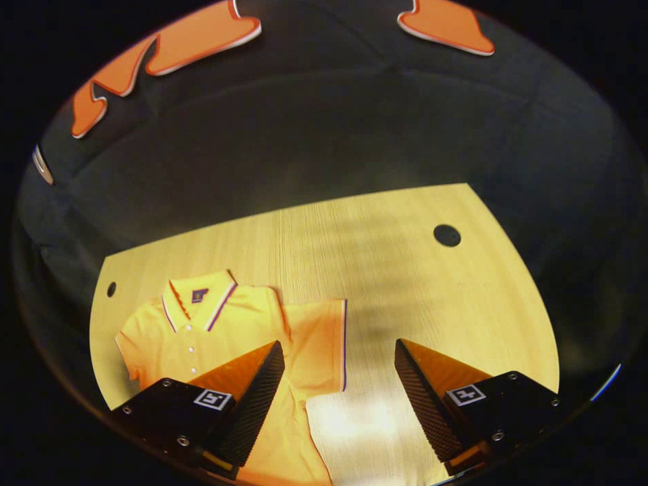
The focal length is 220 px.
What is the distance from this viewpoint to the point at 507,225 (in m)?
0.457

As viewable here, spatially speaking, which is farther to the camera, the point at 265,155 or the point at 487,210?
the point at 487,210

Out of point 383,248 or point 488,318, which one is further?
point 383,248

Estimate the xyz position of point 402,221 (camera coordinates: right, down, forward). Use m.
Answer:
(0.148, -0.046, 0.398)

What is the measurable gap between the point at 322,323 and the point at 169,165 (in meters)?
0.388

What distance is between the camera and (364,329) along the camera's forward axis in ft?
0.919

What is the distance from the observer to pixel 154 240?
1.499 ft

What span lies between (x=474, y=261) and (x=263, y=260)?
0.375 m

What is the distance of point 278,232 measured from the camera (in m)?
0.427

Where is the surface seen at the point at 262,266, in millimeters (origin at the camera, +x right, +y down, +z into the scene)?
(-110, 46, 378)

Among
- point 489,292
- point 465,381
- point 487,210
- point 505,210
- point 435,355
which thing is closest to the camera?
point 465,381

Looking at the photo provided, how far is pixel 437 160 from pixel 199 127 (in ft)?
1.393

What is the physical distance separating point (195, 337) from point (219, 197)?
0.973ft

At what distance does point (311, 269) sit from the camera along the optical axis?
1.182 feet

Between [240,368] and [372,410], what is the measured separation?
218 millimetres

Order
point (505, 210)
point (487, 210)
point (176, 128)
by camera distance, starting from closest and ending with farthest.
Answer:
1. point (176, 128)
2. point (487, 210)
3. point (505, 210)

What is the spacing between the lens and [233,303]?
32.8 cm

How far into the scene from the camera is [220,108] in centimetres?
22.4

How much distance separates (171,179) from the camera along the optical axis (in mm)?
317

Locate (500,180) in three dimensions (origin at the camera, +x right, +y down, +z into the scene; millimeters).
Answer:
(447, -187, 408)

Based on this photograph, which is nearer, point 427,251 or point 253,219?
point 427,251

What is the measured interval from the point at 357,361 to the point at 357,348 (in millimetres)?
22

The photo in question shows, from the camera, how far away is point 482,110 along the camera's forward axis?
0.238 metres
